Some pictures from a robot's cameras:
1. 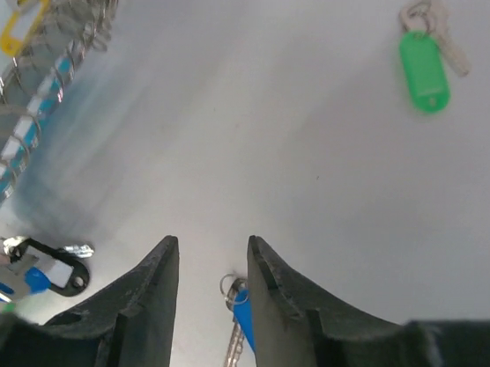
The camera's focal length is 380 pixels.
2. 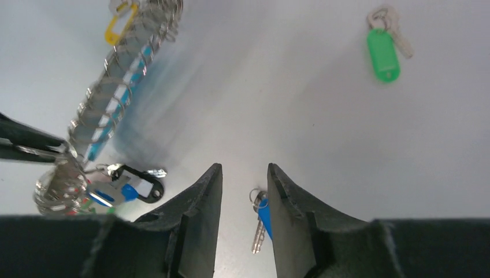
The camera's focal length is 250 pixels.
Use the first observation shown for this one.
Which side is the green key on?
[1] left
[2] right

[2] right

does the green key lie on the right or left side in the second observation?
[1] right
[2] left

[1] right

